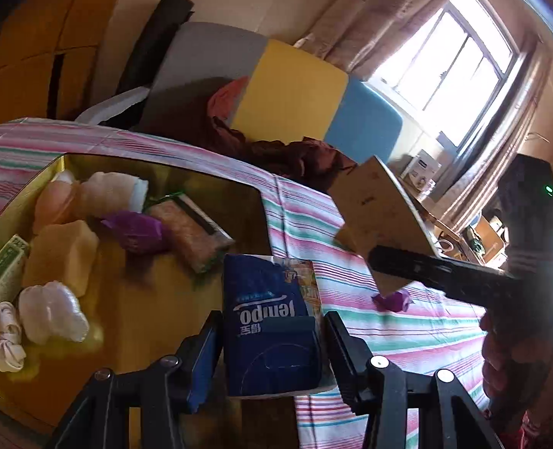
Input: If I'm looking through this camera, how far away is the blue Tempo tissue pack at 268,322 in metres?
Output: 0.095 meters
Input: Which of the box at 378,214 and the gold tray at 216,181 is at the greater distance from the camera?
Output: The gold tray
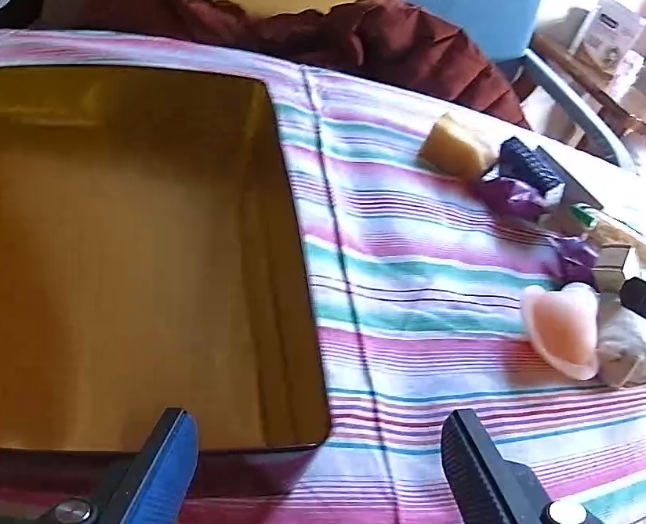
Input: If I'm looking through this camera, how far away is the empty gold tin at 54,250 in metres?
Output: 0.241 meters
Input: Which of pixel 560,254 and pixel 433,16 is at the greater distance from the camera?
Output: Pixel 433,16
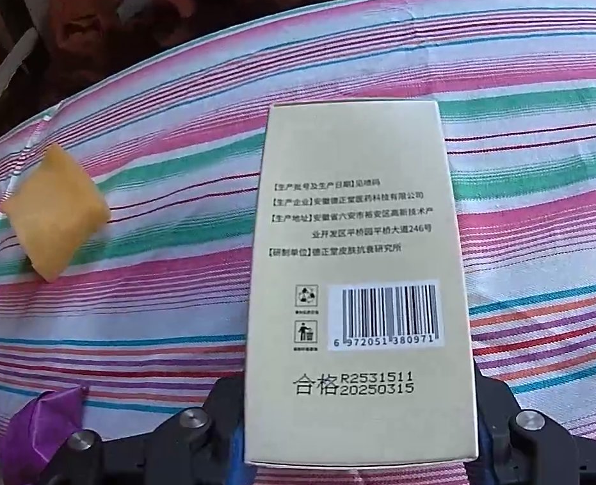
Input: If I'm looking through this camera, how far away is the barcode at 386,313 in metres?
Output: 0.088 meters
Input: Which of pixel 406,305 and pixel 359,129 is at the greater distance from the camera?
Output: Pixel 359,129
